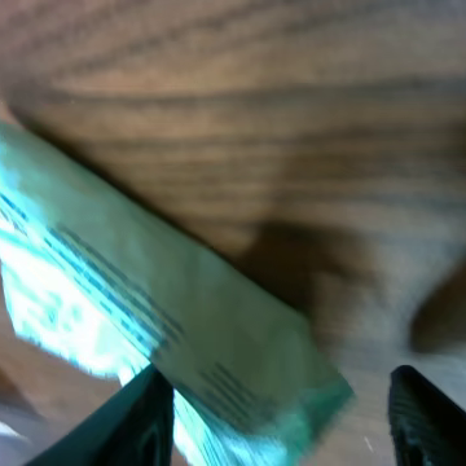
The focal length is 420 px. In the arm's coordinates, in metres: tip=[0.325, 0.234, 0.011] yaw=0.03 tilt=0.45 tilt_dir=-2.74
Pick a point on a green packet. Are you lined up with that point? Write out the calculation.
Green packet: at (113, 280)
Spot straight below the gripper: (291, 385)
Error right in the image ≈ -0.044 m
Error up in the image ≈ 0.018 m
Image right, in the arm's axes = (cos(yaw), sin(yaw)) = (cos(0.03), sin(0.03)) = (1.000, 0.030)
Image up, in the arm's axes = (-sin(yaw), cos(yaw)) = (-0.030, 1.000)
Move = error right × image right + error up × image up = -0.044 × (1.000, 0.030) + 0.018 × (-0.030, 1.000) = (-0.045, 0.017) m
New position = tip + move = (0.325, 0.234) + (-0.045, 0.017) = (0.280, 0.251) m
Length of the move = √((-0.045)² + 0.017²) = 0.048 m
Lined up (within 0.02 m)? 0.048 ≥ 0.02, so no
